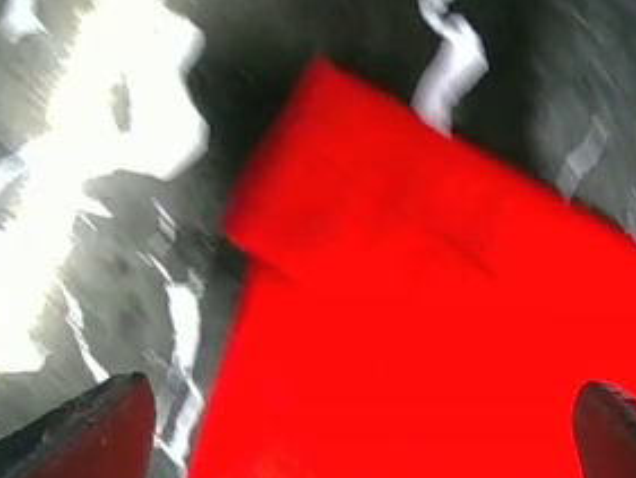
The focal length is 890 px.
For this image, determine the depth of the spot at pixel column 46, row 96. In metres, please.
0.170
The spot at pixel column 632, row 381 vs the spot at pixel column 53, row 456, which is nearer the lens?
spot at pixel column 53, row 456
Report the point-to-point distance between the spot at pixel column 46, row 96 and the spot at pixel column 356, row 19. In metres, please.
0.060
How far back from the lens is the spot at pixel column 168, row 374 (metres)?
0.186
